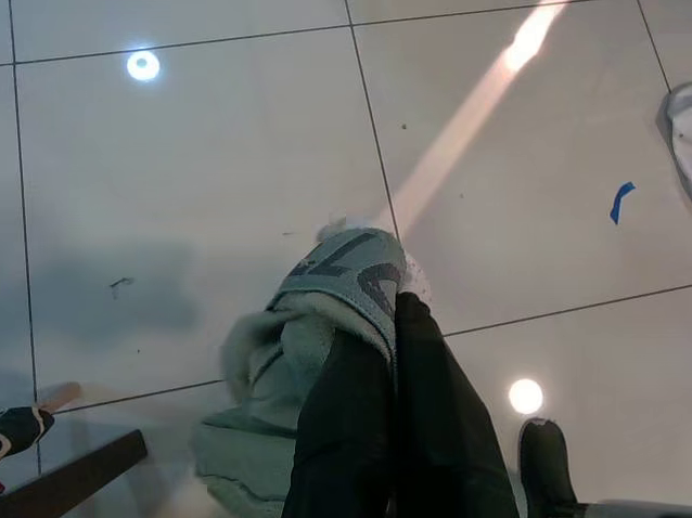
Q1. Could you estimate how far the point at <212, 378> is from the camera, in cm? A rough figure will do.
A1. 66 cm

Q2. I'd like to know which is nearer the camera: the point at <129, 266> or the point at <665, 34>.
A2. The point at <129, 266>

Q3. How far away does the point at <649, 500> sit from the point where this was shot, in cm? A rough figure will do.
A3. 68 cm

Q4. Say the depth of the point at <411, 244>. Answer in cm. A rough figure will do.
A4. 72 cm

